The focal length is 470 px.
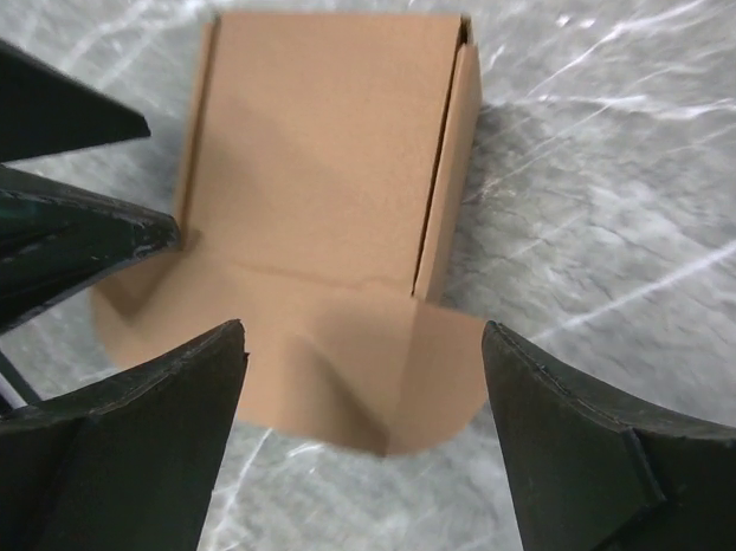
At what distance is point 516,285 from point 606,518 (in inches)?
6.22

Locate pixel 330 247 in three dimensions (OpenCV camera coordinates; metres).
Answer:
(-0.014, -0.010, 0.177)

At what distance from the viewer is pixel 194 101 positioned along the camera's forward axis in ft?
0.64

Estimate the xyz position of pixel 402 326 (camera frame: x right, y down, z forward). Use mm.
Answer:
(13, 18, 167)

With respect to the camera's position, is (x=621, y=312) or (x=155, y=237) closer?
(x=155, y=237)

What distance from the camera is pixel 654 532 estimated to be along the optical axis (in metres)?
0.06

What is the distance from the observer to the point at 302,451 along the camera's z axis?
0.833 feet

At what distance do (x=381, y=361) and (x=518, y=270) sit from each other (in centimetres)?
8.9

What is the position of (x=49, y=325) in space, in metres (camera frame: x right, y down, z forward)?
(-0.211, 0.033, 0.310)

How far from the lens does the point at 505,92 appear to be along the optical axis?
21.8 centimetres

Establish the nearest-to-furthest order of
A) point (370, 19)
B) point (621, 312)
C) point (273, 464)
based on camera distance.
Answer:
point (370, 19) < point (621, 312) < point (273, 464)

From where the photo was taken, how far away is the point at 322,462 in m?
0.25

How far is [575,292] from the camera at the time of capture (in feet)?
0.69

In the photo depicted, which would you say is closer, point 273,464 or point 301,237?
point 301,237

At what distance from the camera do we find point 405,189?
16.9 centimetres

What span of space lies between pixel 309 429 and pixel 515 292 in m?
0.11

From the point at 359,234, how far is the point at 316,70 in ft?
0.22

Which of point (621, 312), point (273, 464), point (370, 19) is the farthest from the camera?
point (273, 464)

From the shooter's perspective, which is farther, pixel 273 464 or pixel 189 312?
pixel 273 464

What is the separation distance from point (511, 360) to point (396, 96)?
0.11 metres

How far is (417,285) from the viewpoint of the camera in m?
0.17

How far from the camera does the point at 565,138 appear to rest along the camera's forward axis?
21.0 cm

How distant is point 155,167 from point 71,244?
0.13m
